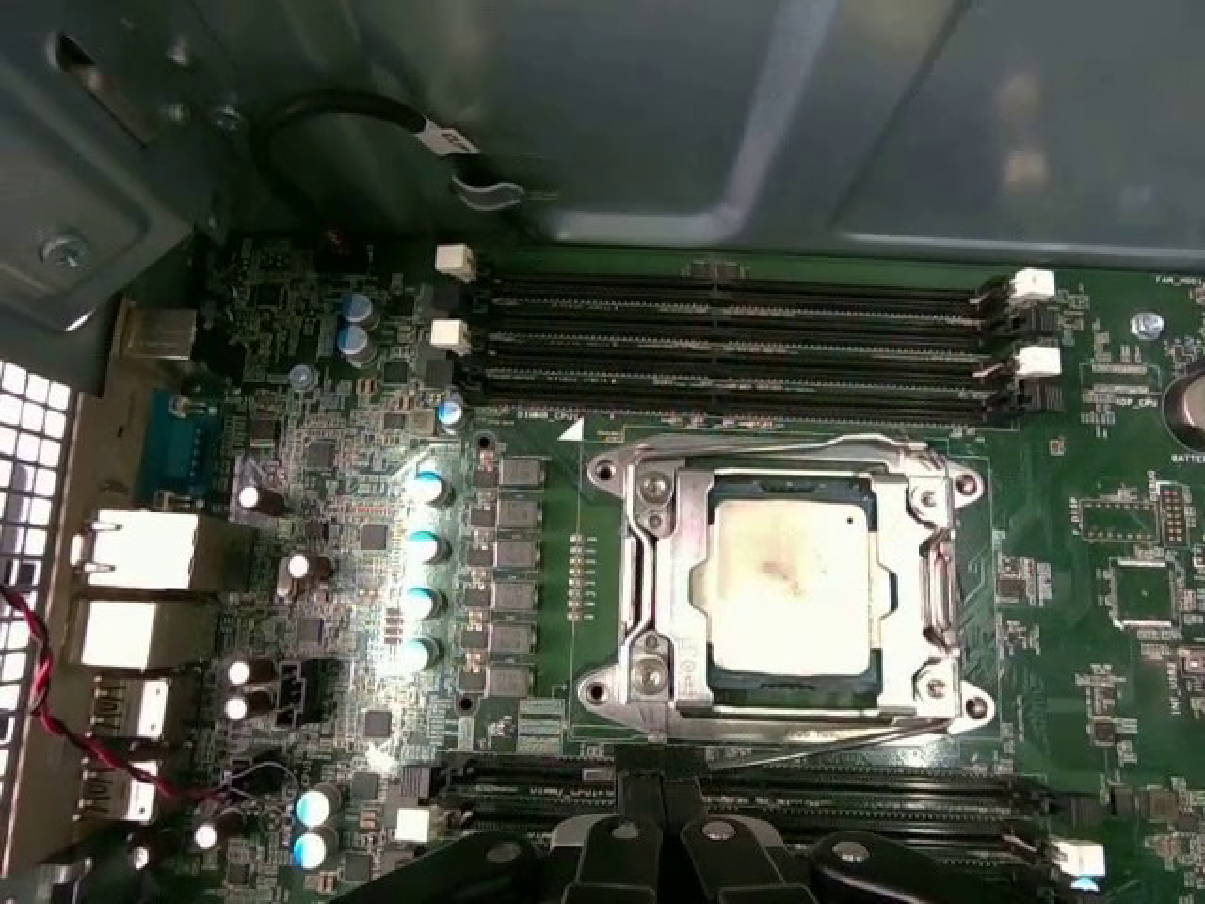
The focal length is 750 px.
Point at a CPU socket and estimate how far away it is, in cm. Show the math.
Position in the image: (787, 601)
Opposite edges: (622, 589), (955, 589)
Size in the image = 955 − 622 = 333 px
True size ≈ 8.2 cm
Depth = focal length × true size / size in the image = 750 × 8.2 / 333 = 18.5 cm
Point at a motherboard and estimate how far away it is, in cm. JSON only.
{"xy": [578, 503], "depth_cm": 19.3}
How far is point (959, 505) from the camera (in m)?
0.19
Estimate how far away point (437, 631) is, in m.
0.19
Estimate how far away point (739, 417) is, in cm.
19.7
